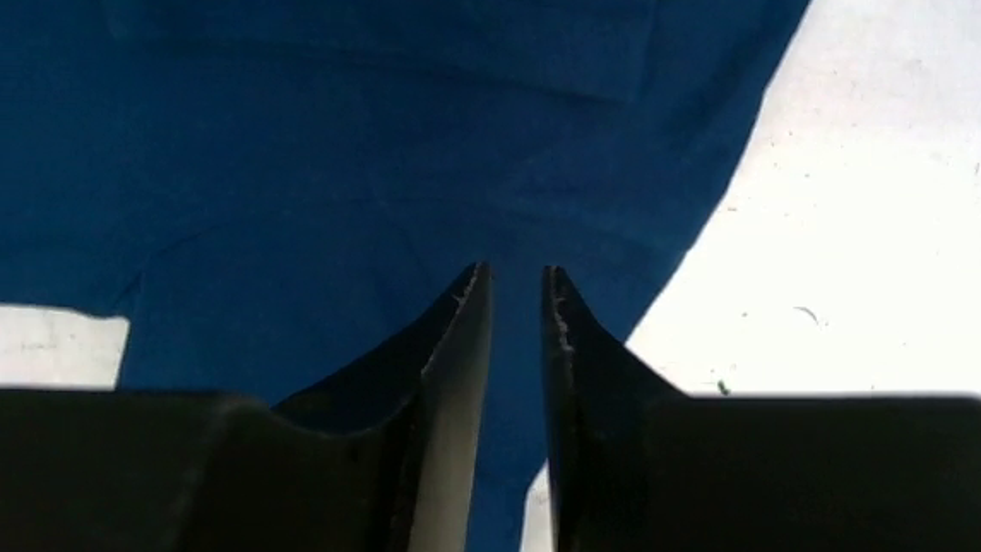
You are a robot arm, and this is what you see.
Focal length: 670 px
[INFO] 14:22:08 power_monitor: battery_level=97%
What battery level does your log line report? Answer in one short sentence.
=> The log line reports a battery level of 97%.
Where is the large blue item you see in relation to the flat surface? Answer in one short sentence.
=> The blue item is lying on top of the flat surface.
How far left/right must the TCP travel to sit in line with the navy cloth at (372, 43) (m)? Round it.
=> 0.05 m left.
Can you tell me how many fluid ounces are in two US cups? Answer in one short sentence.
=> Two US cups hold 16 US fluid ounces.
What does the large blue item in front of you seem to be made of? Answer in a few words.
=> Fabric, such as woven cloth.
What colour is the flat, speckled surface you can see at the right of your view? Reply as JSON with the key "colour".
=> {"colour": "white"}
